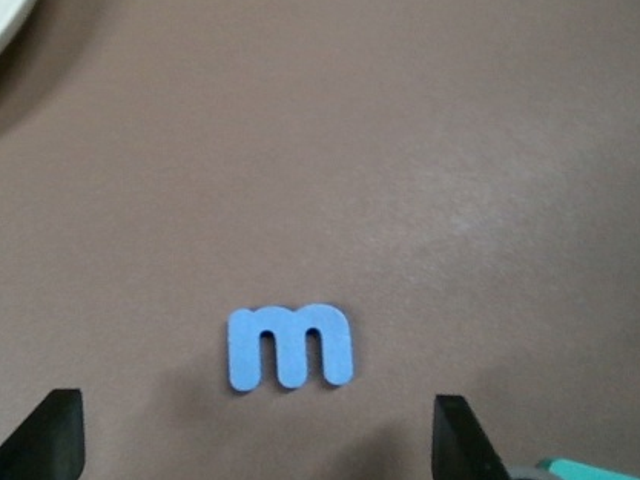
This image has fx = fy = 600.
The surface at x=560, y=382 lies at roughly 0.188 meters from the camera.
The surface at x=557, y=63 lies at roughly 0.214 meters from the camera.
Seen from the camera, the surface at x=240, y=448 lies at a depth of 0.179 meters.
Judging by eye, the surface at x=381, y=163 is 0.202 meters from the camera.
Taking depth into account, the surface at x=381, y=163 and the surface at x=46, y=378 are 0.126 meters apart.
Looking through the camera, the surface at x=95, y=335 is about 0.184 meters away.
The straight-line distance between the surface at x=557, y=63 and the surface at x=560, y=382 is 0.111 meters.
The distance between the lens and the surface at x=152, y=190 is 0.195 meters.
